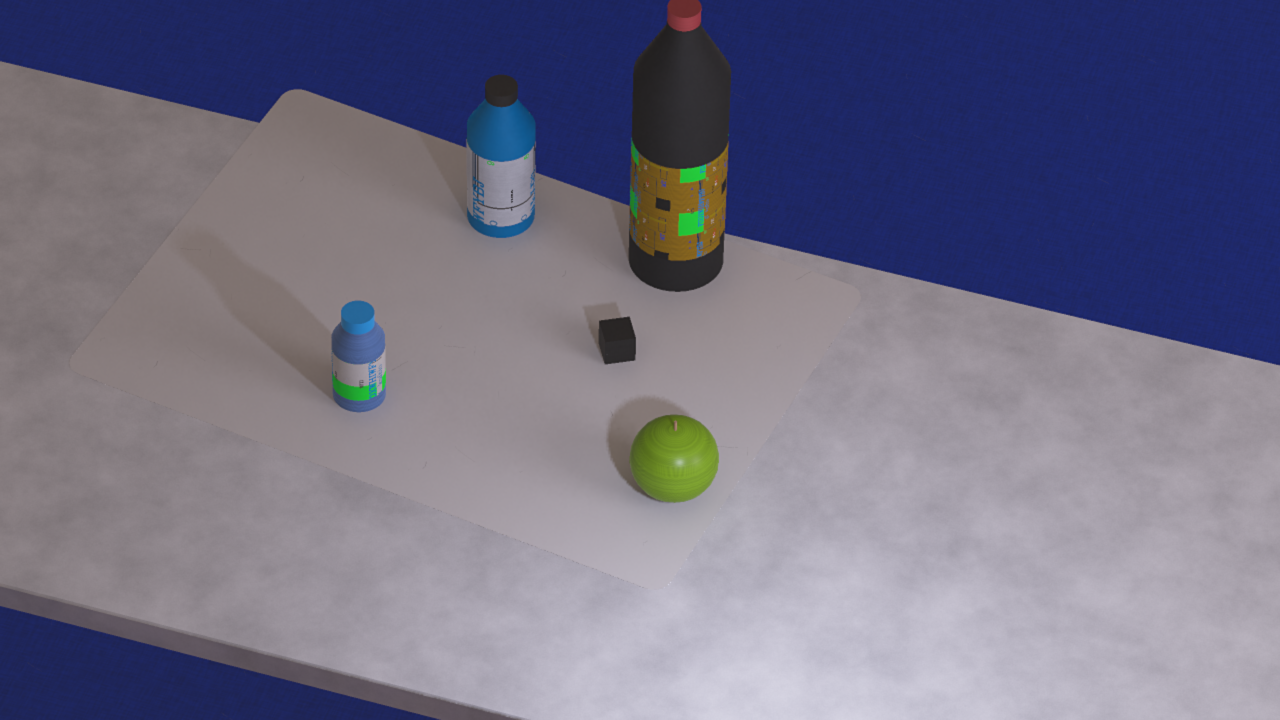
depth from camera for the block near (617, 340) -> 17.2 ft
Length of the straight line joining the block near (617, 340) and the bottle near (358, 359)? -> 0.8 ft
In this image, which is closer: point (60, 627) or point (717, 202)? -> point (717, 202)
Point (239, 672) vs point (496, 141), which is nearer the lens? -> point (496, 141)
Looking at this photo, what's the depth of the bottle near (358, 359)? -> 17.0 ft
Can you measure point (239, 672) to point (690, 134)? -> 4.0 ft
